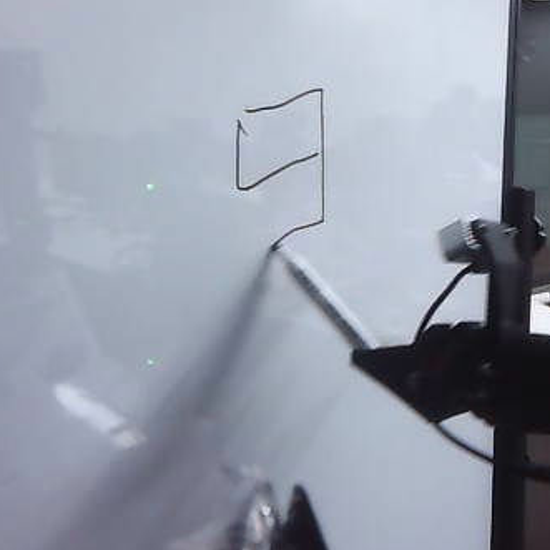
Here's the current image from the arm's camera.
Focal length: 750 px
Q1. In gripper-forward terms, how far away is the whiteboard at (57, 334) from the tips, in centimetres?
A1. 31.2

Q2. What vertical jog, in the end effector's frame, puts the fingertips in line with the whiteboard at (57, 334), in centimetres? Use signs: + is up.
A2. -21.8

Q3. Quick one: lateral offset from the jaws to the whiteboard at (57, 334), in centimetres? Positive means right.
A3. -17.7

